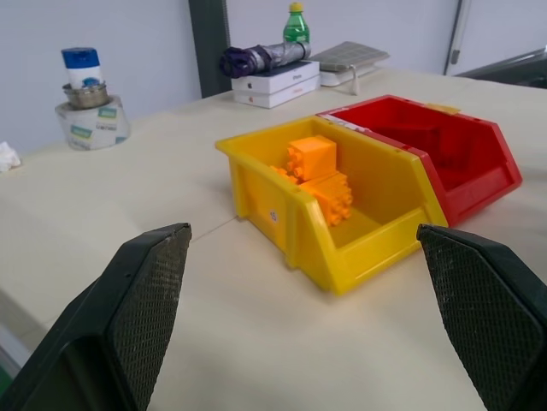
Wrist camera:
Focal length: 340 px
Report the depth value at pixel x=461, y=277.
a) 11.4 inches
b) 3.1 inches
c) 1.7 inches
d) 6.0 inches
b) 3.1 inches
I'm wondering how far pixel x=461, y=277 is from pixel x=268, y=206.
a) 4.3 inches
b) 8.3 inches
b) 8.3 inches
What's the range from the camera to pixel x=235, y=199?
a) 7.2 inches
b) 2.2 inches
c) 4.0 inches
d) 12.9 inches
d) 12.9 inches
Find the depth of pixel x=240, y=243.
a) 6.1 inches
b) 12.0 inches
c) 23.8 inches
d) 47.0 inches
b) 12.0 inches
